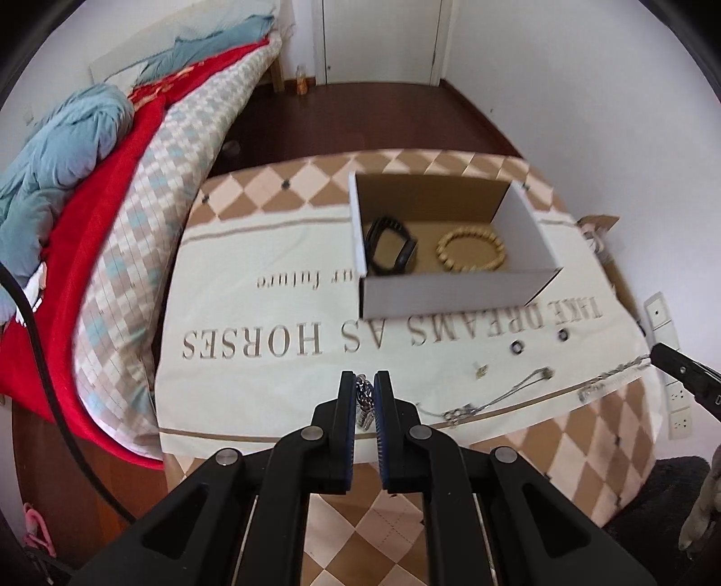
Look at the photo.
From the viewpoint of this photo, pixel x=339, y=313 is 25 cm away.
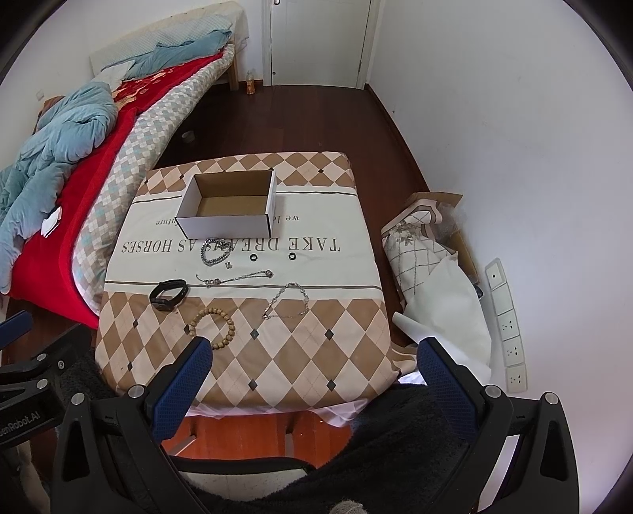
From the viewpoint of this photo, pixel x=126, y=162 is 56 cm away.
